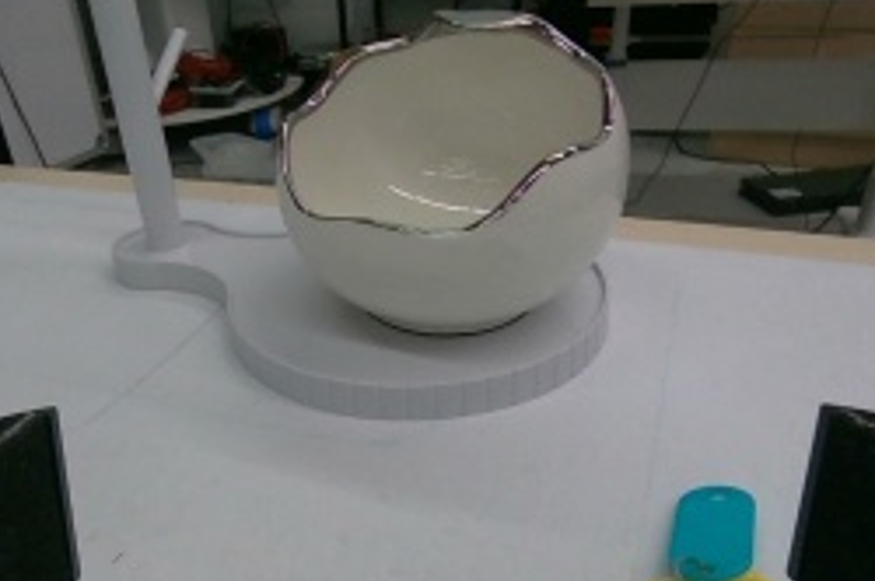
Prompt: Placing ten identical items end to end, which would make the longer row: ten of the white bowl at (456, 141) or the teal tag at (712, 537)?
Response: The white bowl.

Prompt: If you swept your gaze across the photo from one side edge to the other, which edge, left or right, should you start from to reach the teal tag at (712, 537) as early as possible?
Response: Right.

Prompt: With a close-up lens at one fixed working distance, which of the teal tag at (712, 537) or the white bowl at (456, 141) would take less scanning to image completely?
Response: The teal tag.

